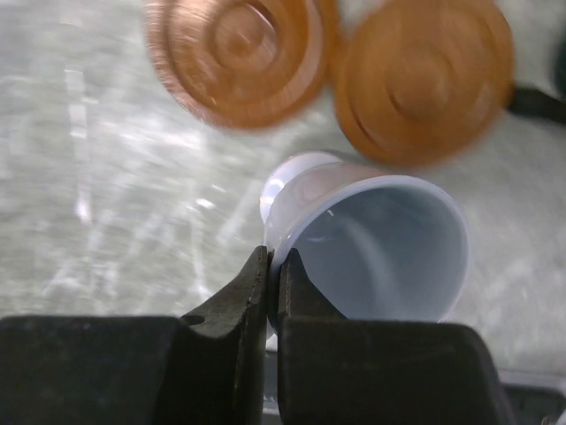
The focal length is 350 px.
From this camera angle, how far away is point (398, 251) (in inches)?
6.84

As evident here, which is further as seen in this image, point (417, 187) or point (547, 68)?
point (547, 68)

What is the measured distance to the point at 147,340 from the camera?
1.27 inches

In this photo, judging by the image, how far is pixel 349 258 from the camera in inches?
7.57

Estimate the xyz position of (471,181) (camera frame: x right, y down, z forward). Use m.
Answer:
(0.130, -0.021, 0.247)

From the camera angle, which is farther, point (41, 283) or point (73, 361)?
point (41, 283)

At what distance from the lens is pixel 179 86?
21.2cm

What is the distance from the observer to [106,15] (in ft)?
0.64

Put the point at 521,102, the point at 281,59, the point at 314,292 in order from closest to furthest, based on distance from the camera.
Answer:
the point at 314,292 → the point at 281,59 → the point at 521,102

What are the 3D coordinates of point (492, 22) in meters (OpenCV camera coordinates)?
(0.117, -0.109, 0.199)

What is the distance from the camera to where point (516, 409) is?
0.34m

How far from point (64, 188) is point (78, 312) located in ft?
0.37

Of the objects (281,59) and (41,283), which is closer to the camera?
(281,59)

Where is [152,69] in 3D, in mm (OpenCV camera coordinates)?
(-83, -85, 209)

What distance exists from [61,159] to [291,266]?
0.653 feet

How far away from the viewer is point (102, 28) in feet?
0.65

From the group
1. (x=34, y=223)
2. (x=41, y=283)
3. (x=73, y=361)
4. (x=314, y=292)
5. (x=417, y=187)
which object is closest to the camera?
(x=73, y=361)

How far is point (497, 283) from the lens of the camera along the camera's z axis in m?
0.29

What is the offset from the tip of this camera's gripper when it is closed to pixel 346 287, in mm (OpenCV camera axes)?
(35, 22, 33)

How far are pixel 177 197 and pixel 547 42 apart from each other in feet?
0.84

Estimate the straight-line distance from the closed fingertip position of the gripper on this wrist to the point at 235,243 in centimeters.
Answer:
11.9

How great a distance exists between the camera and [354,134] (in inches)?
8.69

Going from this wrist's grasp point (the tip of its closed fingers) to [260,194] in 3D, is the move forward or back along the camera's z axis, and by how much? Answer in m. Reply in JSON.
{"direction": "forward", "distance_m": 0.097}

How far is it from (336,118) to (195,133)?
0.09 metres

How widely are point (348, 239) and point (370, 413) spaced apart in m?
0.17

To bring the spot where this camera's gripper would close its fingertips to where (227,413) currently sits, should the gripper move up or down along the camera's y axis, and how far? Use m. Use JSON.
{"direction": "down", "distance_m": 0.018}

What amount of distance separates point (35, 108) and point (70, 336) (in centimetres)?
24.3
